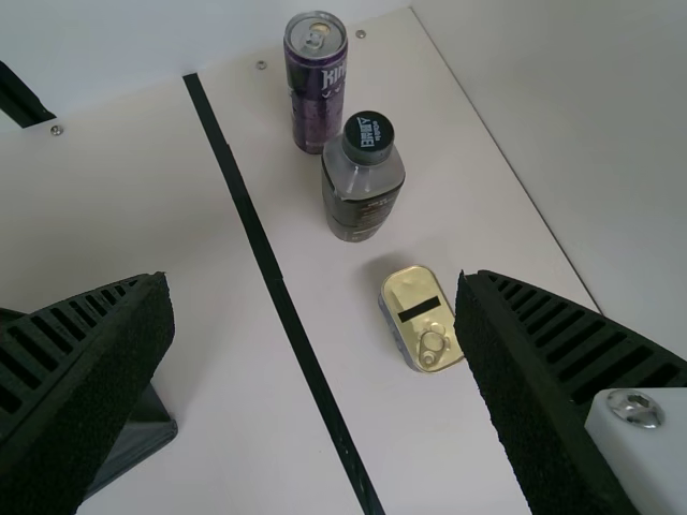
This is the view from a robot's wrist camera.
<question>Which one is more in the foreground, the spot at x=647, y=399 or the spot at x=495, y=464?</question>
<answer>spot at x=647, y=399</answer>
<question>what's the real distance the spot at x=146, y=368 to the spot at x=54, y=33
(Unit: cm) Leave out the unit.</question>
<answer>46.7</answer>
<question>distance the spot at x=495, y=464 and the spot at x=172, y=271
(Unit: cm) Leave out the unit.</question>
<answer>38.0</answer>
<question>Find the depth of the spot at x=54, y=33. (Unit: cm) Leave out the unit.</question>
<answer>41.3</answer>
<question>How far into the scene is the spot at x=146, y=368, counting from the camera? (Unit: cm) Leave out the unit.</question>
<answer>9.8</answer>
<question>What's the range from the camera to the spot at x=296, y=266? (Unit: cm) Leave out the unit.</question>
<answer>45.6</answer>
